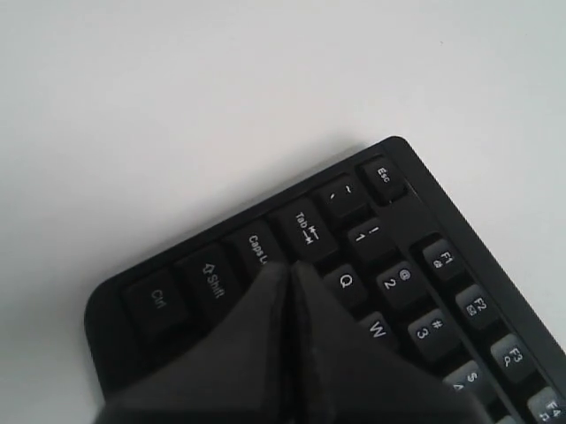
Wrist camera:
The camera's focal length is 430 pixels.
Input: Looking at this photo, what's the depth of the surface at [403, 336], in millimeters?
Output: 149
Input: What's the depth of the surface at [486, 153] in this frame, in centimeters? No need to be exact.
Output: 20
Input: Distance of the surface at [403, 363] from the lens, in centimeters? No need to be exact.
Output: 7
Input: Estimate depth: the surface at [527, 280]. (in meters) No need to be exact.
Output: 0.18
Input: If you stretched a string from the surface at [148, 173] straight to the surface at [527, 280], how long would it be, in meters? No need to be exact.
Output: 0.16
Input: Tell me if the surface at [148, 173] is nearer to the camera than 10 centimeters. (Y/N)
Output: N
